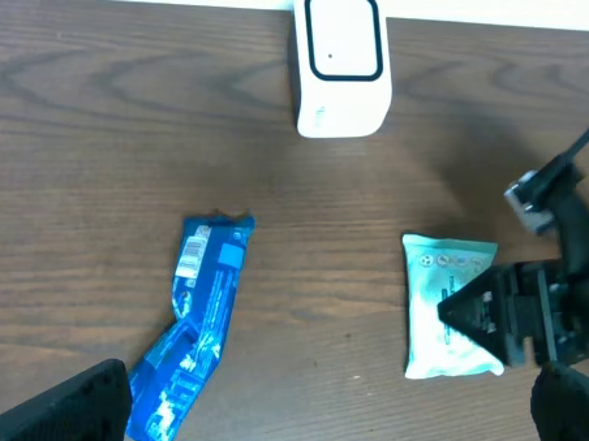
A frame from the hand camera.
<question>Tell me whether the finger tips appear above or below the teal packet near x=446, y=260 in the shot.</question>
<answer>The finger tips appear below the teal packet near x=446, y=260 in the shot.</answer>
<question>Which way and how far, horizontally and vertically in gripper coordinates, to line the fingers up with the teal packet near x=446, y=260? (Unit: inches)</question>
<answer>Shift 4.3 in right and 4.9 in down.</answer>
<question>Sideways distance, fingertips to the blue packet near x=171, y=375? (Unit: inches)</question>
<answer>It's 4.5 in left.</answer>
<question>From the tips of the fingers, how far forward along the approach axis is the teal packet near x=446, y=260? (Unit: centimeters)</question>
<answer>The teal packet near x=446, y=260: 27.7 cm.</answer>
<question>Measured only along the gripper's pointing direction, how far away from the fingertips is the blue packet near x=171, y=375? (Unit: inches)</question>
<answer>6.2 in ahead.</answer>
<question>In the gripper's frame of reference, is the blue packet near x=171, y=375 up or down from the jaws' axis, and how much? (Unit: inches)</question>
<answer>It's 6.0 in down.</answer>
